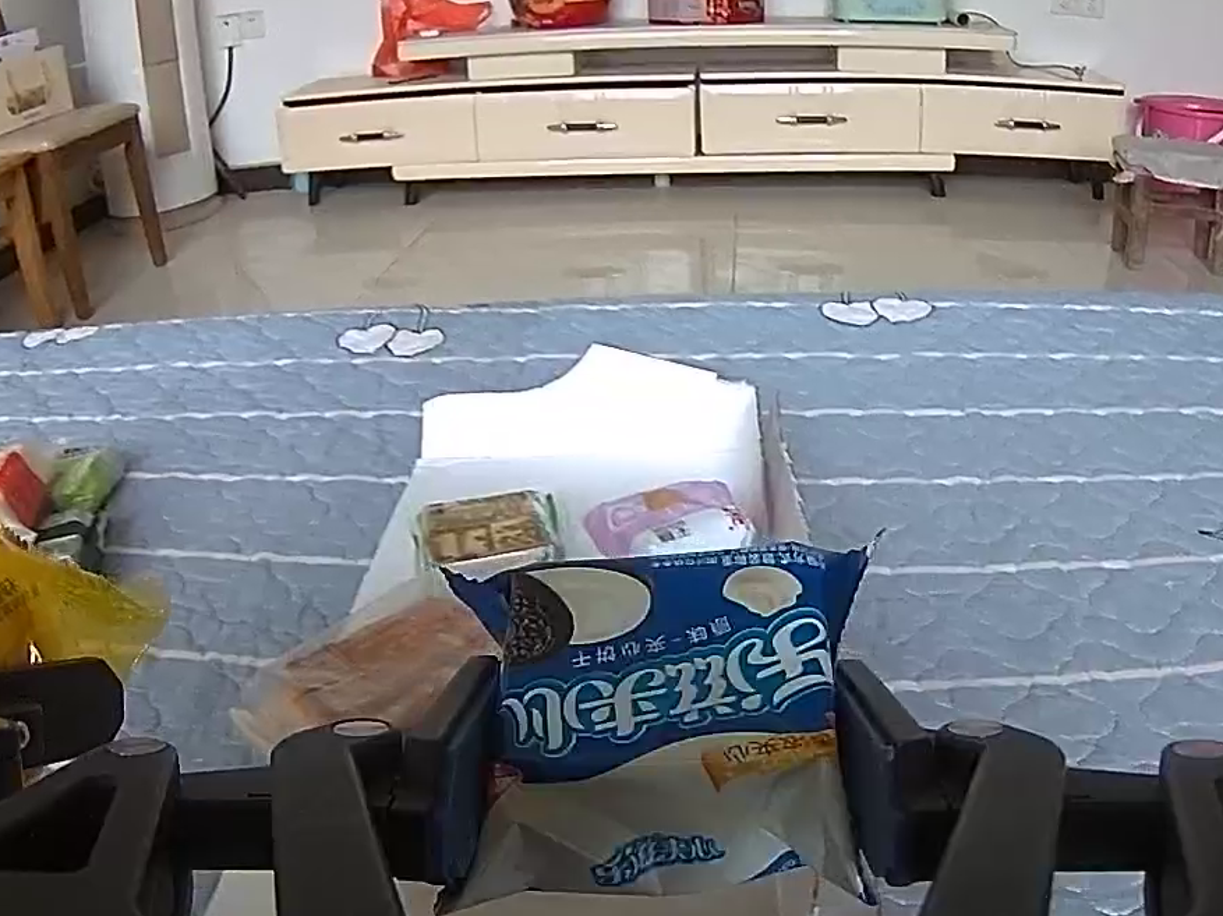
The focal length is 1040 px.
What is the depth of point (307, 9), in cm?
278.5
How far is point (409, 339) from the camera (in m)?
0.63
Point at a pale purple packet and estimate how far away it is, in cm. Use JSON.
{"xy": [689, 513], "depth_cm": 39.7}
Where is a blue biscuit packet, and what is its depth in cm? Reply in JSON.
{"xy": [689, 658], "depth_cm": 12.6}
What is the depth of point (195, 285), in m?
2.33
